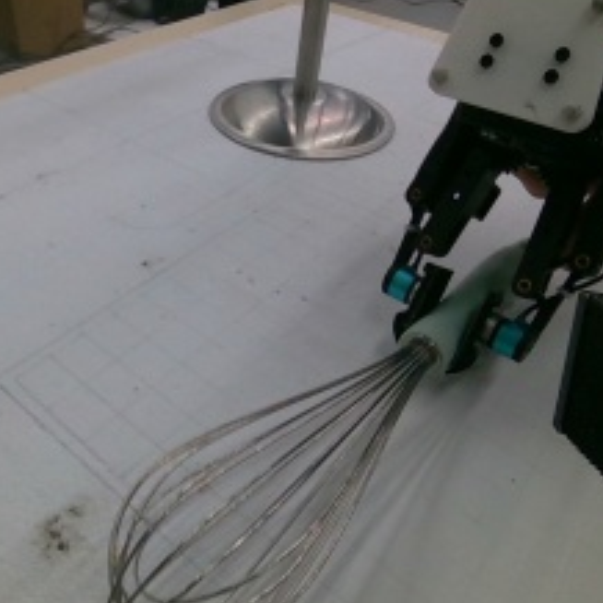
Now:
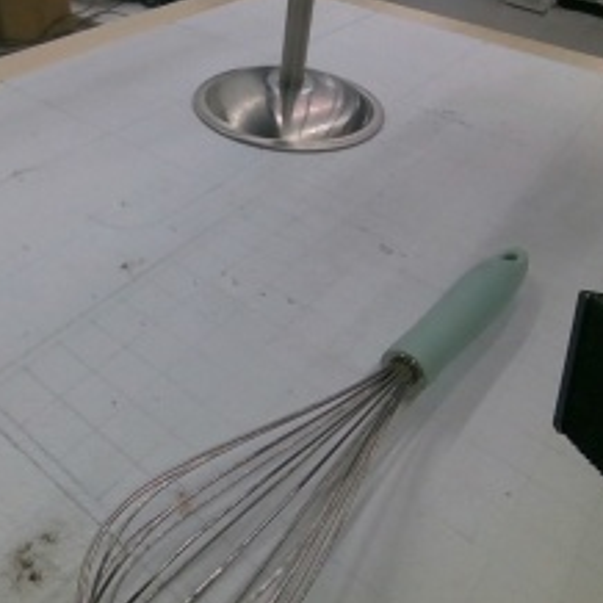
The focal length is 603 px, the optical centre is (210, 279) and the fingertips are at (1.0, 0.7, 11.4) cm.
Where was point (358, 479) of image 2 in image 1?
[373, 459]
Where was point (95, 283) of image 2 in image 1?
[117, 279]
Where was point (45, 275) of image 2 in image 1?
[70, 270]
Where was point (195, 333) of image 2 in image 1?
[212, 326]
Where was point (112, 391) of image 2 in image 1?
[134, 378]
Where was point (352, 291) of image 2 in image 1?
[363, 289]
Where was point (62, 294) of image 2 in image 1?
[86, 289]
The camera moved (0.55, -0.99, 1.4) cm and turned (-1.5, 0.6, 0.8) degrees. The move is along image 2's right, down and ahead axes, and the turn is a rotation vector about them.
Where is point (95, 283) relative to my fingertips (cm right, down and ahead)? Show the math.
Same point in image 1: (117, 279)
Lens distortion: small
Corrected for the turn = (117, 279) rotated by (1.5, -0.6, -0.8) degrees = (110, 265)
Parallax in y = 265 - 283 = -18 px
Pixels from centre = 265 - 279 = -14 px
Depth = (focal length * move down - pixels from centre * move ahead) / parallax = (603 * (-0.99) - (-14) * 1.4) / (-18) = (-596.97 - (-19.6)) / (-18) = -577.37 / (-18) = 32.1 cm
Right of the camera = (x - centre x) * depth / focal length = (95 - 210) * 32.1 / 603 = -6.1 cm
Down from the camera = (y - centre y) * depth / focal length = (283 - 279) * 32.1 / 603 = 0.2 cm
Offset = (right, down, depth) - fingertips = (-6.1, 0.2, 32.1) - (1.0, 0.7, 11.4) = (-7.1, -0.5, 20.7) cm
Would closing now pinch that exact spot? no
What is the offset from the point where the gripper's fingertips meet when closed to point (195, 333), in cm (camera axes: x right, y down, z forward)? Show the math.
Same point in image 1: (212, 326)
Lens distortion: small
Corrected for the turn = (212, 326) rotated by (1.5, -0.6, -0.8) degrees = (206, 310)
Parallax in y = 310 - 333 = -23 px
Pixels from centre = 310 - 279 = 31 px
Depth = (focal length * move down - pixels from centre * move ahead) / parallax = (603 * (-0.99) - 31 * 1.4) / (-23) = (-596.97 - 43.4) / (-23) = -640.37 / (-23) = 27.8 cm
Right of the camera = (x - centre x) * depth / focal length = (195 - 210) * 27.8 / 603 = -0.7 cm
Down from the camera = (y - centre y) * depth / focal length = (333 - 279) * 27.8 / 603 = 2.5 cm
Offset = (right, down, depth) - fingertips = (-0.7, 2.5, 27.8) - (1.0, 0.7, 11.4) = (-1.7, 1.8, 16.4) cm
Would closing now pinch that exact spot? no
